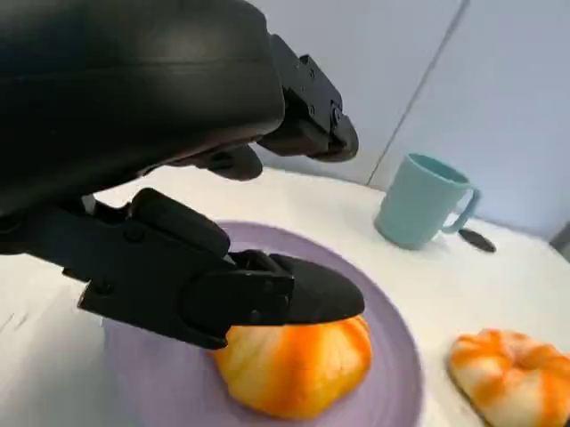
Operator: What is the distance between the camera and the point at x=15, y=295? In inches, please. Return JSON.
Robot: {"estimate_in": 7.8}
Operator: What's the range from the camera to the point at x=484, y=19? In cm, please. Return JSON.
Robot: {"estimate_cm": 40.7}
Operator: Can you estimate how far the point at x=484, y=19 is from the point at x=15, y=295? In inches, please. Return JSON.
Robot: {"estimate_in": 20.4}
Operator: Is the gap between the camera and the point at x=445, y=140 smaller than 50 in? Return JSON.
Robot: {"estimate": true}
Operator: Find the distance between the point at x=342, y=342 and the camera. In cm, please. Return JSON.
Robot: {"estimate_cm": 19.2}
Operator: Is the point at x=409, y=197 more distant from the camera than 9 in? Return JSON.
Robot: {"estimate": true}
